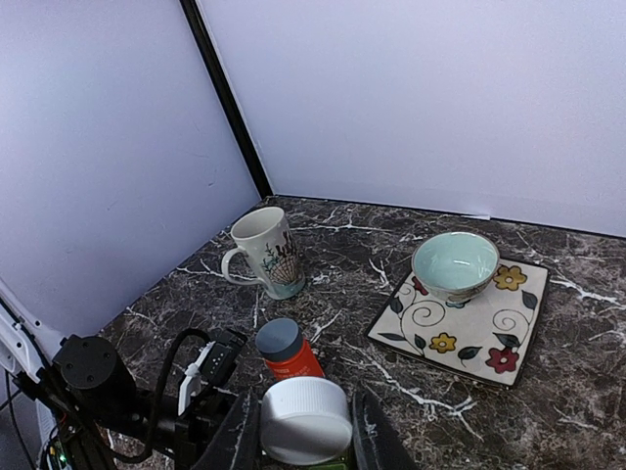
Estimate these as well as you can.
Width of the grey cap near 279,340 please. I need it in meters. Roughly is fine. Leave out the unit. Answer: 0.05
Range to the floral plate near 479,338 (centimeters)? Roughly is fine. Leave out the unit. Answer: 36
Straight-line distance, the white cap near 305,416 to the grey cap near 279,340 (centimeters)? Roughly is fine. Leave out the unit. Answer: 27
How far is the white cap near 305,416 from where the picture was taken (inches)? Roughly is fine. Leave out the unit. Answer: 3
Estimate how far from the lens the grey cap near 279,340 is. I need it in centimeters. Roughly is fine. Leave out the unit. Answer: 35
